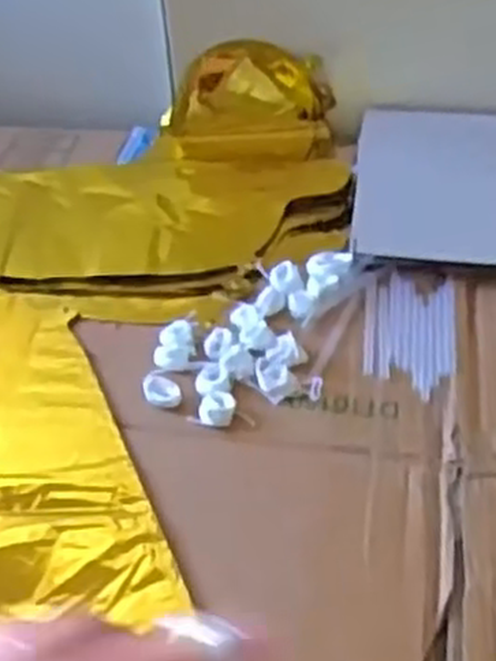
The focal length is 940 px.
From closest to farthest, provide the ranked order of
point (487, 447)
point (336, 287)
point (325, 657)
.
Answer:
point (325, 657), point (487, 447), point (336, 287)

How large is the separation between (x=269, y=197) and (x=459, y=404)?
0.23 meters

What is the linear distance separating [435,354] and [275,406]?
0.10m

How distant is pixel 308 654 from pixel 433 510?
0.11m

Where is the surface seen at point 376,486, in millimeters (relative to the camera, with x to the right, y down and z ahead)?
(69, 84, 506)

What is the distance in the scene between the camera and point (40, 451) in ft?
1.74

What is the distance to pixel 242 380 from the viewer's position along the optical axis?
0.56 metres

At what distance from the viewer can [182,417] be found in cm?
54.9

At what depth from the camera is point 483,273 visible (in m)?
0.63

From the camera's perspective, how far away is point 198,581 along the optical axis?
46.7 centimetres

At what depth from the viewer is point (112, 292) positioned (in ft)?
2.09

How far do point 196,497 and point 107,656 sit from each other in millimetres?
285

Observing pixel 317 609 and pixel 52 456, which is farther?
pixel 52 456

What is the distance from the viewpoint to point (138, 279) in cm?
64.6

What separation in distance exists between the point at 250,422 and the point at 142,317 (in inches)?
4.56

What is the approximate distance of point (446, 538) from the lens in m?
0.48

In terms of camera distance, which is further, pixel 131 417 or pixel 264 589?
pixel 131 417

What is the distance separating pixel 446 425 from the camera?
537mm

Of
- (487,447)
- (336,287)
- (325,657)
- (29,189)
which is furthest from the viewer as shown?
(29,189)

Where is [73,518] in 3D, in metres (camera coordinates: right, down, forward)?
(-0.093, 0.100, 0.497)

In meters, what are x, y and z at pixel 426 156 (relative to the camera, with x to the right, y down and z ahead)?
(0.135, -0.131, 0.722)

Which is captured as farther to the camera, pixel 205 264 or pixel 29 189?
pixel 29 189

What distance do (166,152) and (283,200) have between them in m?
0.14
